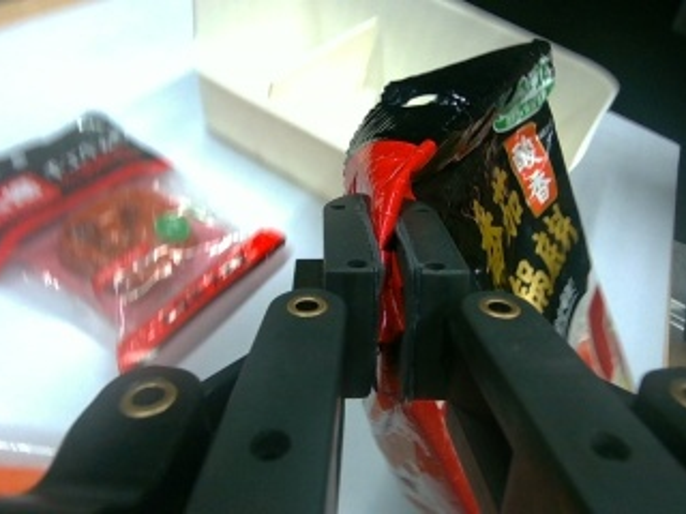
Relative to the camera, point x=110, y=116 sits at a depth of 309 mm.
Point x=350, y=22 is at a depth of 354 mm.
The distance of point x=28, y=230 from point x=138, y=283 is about 62 mm.
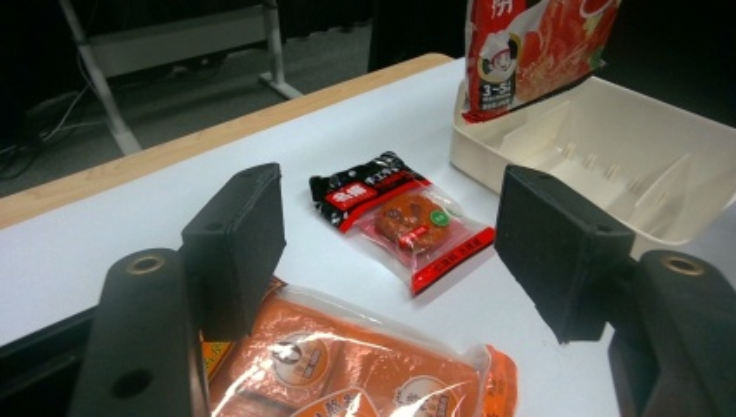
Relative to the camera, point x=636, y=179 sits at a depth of 392 mm.
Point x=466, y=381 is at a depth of 226 mm.
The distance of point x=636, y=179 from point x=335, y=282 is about 333 mm.
